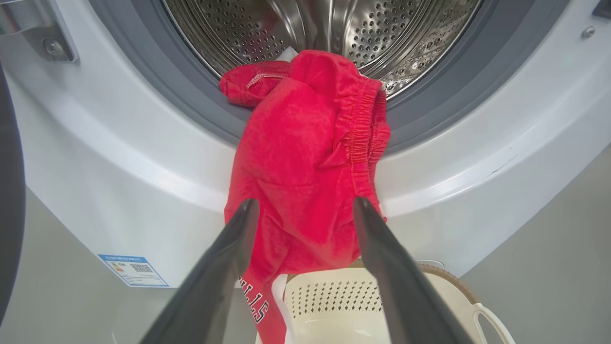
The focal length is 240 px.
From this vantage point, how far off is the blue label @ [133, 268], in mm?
Around 388 millimeters
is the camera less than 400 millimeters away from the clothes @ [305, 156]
Yes
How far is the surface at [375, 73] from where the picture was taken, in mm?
Around 507 millimeters
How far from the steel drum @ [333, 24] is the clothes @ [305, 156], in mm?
Around 383 millimeters
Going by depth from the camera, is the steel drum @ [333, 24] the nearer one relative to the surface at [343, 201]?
No
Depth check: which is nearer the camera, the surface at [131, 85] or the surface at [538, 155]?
The surface at [131, 85]
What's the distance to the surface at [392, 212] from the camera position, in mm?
Around 283 millimeters
